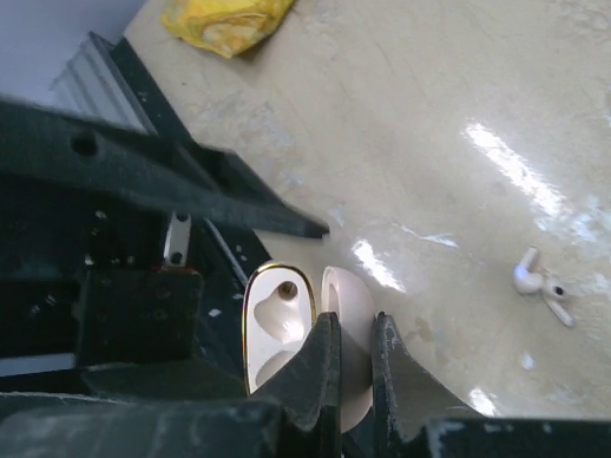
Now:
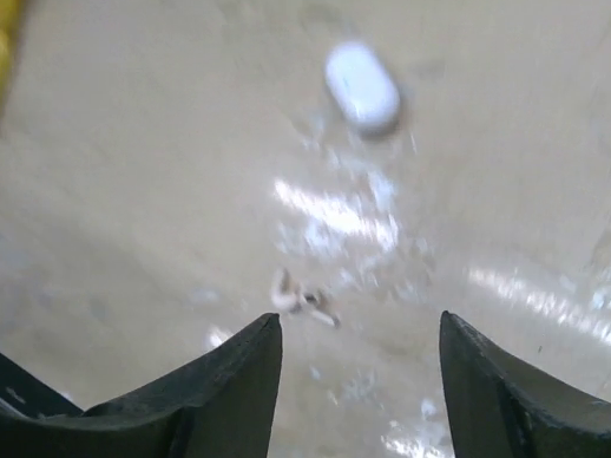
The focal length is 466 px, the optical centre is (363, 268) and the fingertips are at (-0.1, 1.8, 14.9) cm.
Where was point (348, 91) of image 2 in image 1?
out of view
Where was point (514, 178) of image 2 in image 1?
out of view
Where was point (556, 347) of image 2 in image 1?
out of view
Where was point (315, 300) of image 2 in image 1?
[561, 292]
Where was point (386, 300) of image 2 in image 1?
out of view
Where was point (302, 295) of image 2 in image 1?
[548, 283]
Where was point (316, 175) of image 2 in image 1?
out of view
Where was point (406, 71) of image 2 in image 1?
out of view
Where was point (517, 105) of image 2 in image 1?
out of view
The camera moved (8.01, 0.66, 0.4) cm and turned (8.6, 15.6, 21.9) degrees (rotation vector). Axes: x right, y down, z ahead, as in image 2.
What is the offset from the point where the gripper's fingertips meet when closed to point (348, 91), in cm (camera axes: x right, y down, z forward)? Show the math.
In image 1: out of view, so can't triangulate
Estimated depth ~ 30.8 cm
Right of the camera = (x - centre x) * depth / focal length = (348 - 363) * 30.8 / 466 = -1.0 cm
Down from the camera = (y - centre y) * depth / focal length = (91 - 268) * 30.8 / 466 = -11.7 cm
From the fingertips = (right, down, depth) - fingertips = (-1.0, -11.7, 30.8) - (-0.1, 1.8, 14.9) = (-0.9, -13.5, 15.9) cm
Would the fingertips close on that exact spot? no
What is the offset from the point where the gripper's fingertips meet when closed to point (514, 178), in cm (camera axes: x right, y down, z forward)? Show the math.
In image 1: out of view, so can't triangulate
Estimated depth ~ 29.4 cm
Right of the camera = (x - centre x) * depth / focal length = (514 - 363) * 29.4 / 466 = 9.5 cm
Down from the camera = (y - centre y) * depth / focal length = (178 - 268) * 29.4 / 466 = -5.7 cm
From the fingertips = (right, down, depth) - fingertips = (9.5, -5.7, 29.4) - (-0.1, 1.8, 14.9) = (9.6, -7.5, 14.5) cm
Would the fingertips close on that exact spot? no
